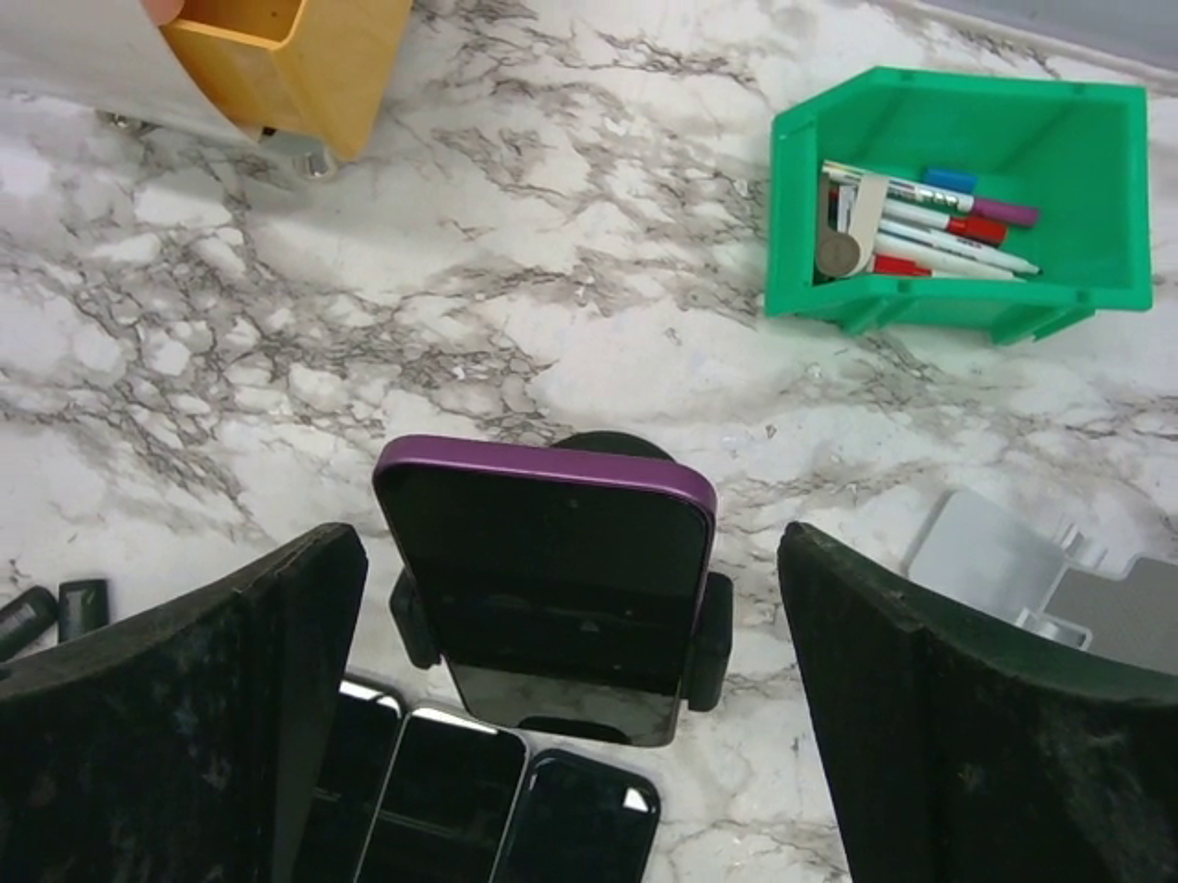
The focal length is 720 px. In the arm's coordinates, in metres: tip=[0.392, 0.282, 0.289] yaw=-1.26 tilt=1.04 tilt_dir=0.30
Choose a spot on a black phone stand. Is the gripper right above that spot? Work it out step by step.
Black phone stand: pixel (709, 652)
Going straight down, the gripper lands at: (566, 541)
Error right in the image ≈ 0.033 m
Error up in the image ≈ -0.027 m
Image right, in the arm's axes = (cos(yaw), sin(yaw)) = (cos(-1.26), sin(-1.26)) = (0.306, -0.952)
Image up, in the arm's axes = (-sin(yaw), cos(yaw)) = (0.952, 0.306)
Move = error right * image right + error up * image up = 0.033 * (0.306, -0.952) + (-0.027) * (0.952, 0.306) = (-0.016, -0.040) m
Goal = tip + move = (0.392, 0.282) + (-0.016, -0.040) = (0.376, 0.242) m
Distance to move = sqrt((-0.016)^2 + (-0.040)^2) = 0.043 m
Lined up (within 0.02 m)? 0.043 >= 0.02, so no
